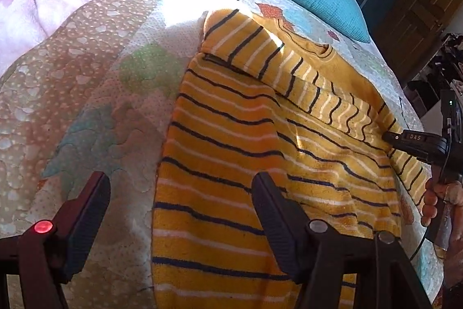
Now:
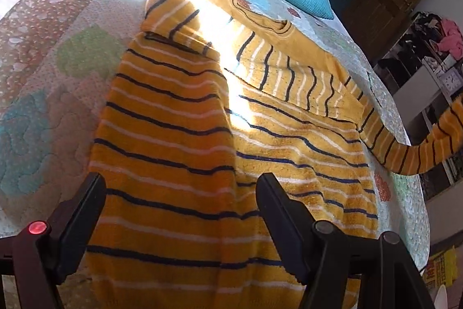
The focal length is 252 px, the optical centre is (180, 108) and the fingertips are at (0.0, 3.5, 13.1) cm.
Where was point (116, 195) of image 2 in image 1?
[184, 211]
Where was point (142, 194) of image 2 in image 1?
[206, 210]
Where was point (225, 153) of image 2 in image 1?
[278, 175]
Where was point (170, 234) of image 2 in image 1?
[228, 248]
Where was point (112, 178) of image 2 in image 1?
[180, 195]
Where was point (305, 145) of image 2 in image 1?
[343, 169]
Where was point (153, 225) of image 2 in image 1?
[215, 240]
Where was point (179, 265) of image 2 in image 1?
[234, 275]
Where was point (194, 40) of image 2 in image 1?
[250, 64]
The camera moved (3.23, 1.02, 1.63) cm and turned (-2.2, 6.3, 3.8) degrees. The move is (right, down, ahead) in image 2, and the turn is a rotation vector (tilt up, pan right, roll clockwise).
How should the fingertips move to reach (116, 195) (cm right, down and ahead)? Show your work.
Match in image 1: (184, 211)
Lens distortion: too large to triangulate
Estimated depth ≈ 16.2 cm
Right of the camera ≈ -4.4 cm
Down from the camera ≈ 6.0 cm
Offset = (right, down, depth) - fingertips = (-4.4, 6.0, 16.2) - (0.0, 3.5, 13.1) = (-4.4, 2.5, 3.1) cm
Between the fingers? no
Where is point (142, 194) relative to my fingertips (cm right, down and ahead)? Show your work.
Match in image 1: (206, 210)
Lens distortion: too large to triangulate
Estimated depth ≈ 17.5 cm
Right of the camera ≈ -2.8 cm
Down from the camera ≈ 6.3 cm
Offset = (right, down, depth) - fingertips = (-2.8, 6.3, 17.5) - (0.0, 3.5, 13.1) = (-2.8, 2.8, 4.4) cm
Between the fingers? no
